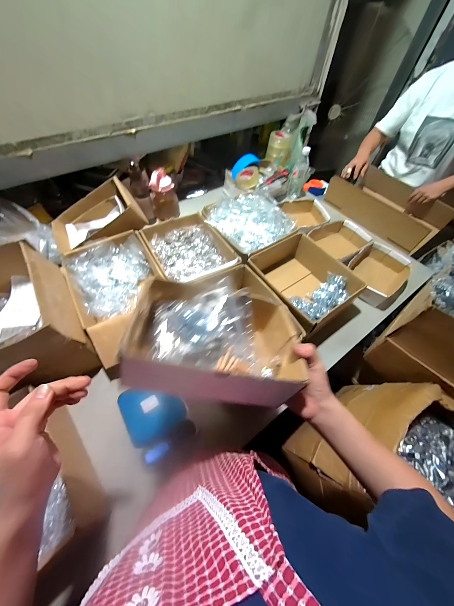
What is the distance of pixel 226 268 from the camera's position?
0.691 m

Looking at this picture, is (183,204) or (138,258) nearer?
(138,258)

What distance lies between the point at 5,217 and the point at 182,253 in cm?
56.4

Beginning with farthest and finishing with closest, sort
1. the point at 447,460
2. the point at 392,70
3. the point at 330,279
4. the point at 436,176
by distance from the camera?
the point at 392,70
the point at 436,176
the point at 330,279
the point at 447,460

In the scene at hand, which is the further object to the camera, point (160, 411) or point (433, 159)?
point (433, 159)

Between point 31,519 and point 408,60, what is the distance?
2.675 metres

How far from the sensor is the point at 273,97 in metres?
0.958

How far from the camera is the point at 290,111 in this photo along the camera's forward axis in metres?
1.051

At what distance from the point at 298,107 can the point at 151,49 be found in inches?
29.47

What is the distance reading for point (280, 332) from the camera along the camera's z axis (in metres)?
0.391

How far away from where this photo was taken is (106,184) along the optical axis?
0.792m

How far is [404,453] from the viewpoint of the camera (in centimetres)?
49.1

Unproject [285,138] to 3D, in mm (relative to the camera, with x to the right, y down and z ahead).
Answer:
(296, -837, 1084)

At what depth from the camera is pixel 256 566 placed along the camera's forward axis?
7.18 inches

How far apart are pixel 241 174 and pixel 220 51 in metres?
0.396

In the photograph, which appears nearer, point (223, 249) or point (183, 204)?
point (223, 249)

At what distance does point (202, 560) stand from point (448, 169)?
1605 mm

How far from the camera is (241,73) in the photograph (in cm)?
83.2

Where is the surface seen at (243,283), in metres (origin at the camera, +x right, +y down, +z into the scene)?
(0.057, -0.067, 0.740)

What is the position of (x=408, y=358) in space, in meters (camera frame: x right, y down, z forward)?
(0.515, 0.159, 0.605)

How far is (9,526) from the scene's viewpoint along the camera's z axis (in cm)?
21.3

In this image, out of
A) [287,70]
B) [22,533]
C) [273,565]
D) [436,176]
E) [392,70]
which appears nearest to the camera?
[273,565]

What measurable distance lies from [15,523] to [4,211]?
0.856m
